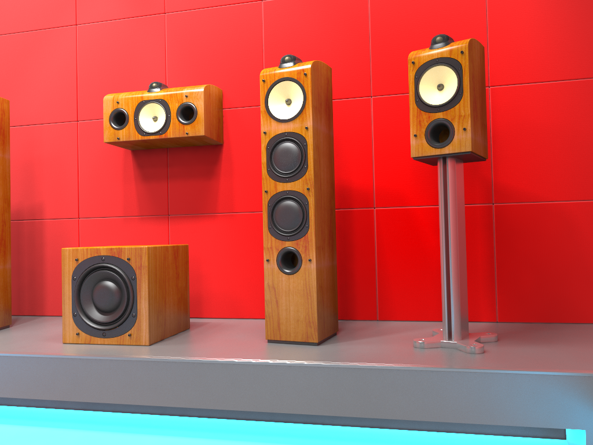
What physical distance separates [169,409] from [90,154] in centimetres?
141

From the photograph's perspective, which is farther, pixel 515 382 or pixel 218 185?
pixel 218 185

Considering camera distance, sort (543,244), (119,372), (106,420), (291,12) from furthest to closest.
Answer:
(291,12)
(543,244)
(106,420)
(119,372)

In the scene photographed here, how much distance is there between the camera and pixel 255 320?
2380 millimetres

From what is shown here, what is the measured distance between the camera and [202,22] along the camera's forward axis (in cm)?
249

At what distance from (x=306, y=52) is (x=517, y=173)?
108cm

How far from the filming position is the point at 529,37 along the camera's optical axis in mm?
2158

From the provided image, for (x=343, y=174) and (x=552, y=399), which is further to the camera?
(x=343, y=174)

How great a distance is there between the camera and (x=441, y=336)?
5.85 ft

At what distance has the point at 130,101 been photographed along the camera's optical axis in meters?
2.32

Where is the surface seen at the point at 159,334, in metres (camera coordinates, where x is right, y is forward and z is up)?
(-0.52, 1.93, -0.42)

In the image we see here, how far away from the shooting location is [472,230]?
2193 millimetres

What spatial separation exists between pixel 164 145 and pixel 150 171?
0.55 feet

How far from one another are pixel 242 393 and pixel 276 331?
0.31m

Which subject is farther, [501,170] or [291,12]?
[291,12]

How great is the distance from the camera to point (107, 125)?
2.34 m

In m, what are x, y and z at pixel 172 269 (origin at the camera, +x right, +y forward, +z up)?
(-0.50, 2.05, -0.19)

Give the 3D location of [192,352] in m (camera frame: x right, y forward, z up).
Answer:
(-0.35, 1.73, -0.44)

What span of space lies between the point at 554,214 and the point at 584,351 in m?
0.69

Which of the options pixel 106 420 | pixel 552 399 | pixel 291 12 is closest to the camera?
pixel 552 399

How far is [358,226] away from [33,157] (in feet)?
5.72

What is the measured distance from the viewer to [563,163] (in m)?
2.12

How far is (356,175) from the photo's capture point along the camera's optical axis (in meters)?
2.31
